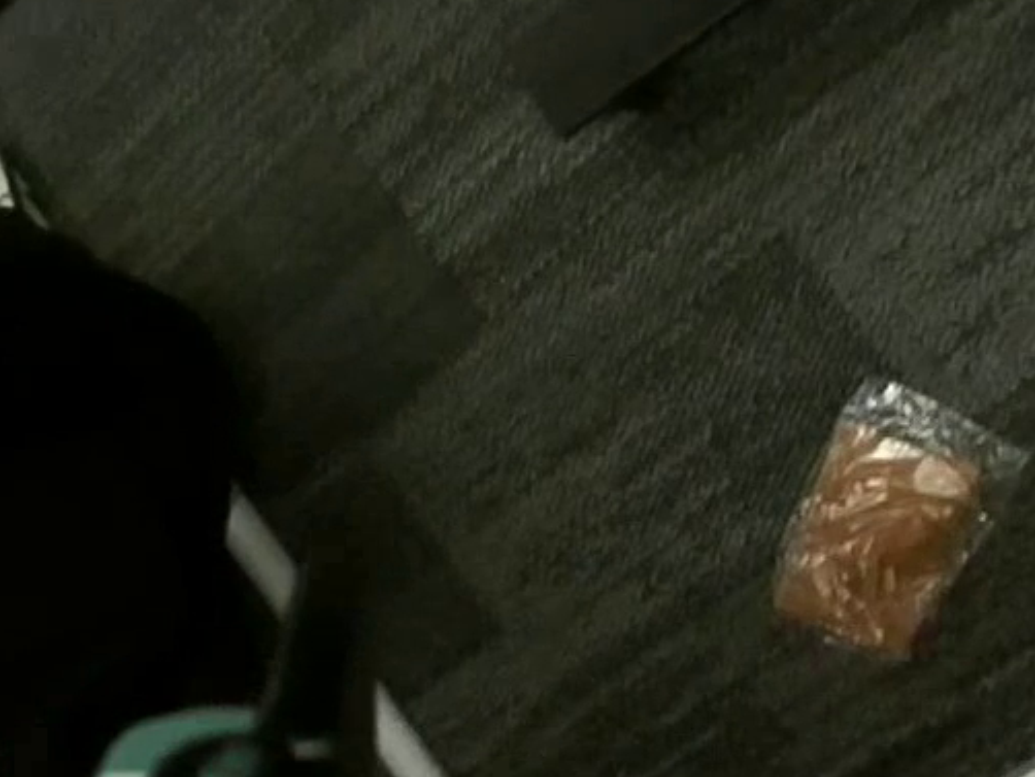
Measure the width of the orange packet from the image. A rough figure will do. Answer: I'd put it at 12 cm.
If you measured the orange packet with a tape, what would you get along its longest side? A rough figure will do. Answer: Maybe 19 cm.
